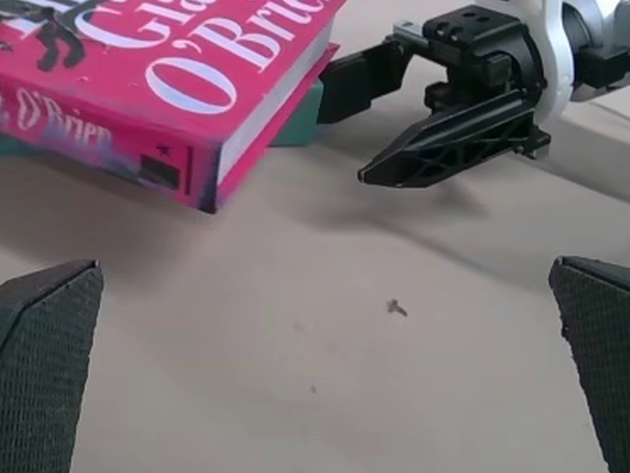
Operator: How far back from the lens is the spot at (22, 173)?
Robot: Roughly 25.1 cm.
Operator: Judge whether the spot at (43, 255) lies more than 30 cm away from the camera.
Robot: No
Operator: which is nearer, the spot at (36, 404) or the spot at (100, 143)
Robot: The spot at (36, 404) sits closer.
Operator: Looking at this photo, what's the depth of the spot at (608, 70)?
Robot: Roughly 31.0 cm from the viewpoint.
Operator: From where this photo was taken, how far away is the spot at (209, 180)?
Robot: About 20.3 cm.
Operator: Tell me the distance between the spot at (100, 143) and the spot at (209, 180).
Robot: They're about 3.6 cm apart.
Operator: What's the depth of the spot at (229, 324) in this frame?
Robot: Close to 21.8 cm.
